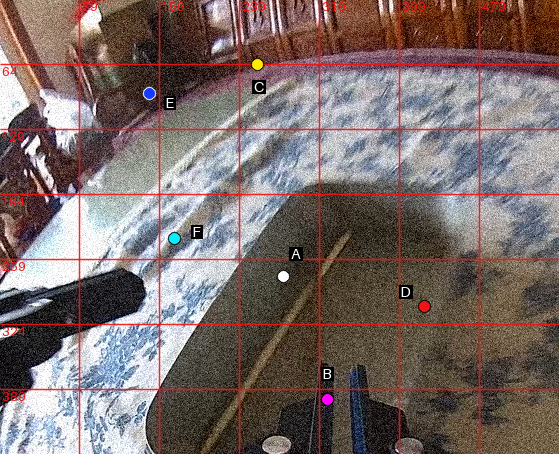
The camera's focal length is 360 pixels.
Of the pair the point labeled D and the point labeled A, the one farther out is the point labeled A.
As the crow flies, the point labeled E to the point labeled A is 1759 mm.
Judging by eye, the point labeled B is 95 mm from the camera.
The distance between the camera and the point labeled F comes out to 380 mm.
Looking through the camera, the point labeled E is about 1685 mm away.
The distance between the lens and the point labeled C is 1529 mm.
